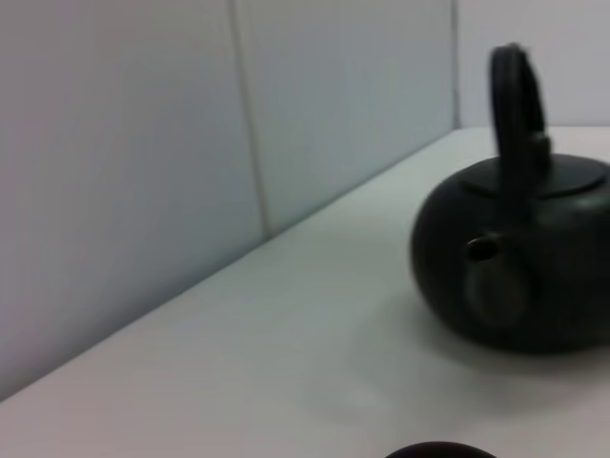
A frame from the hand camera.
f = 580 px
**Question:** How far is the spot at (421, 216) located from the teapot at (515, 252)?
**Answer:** ~2.7 in

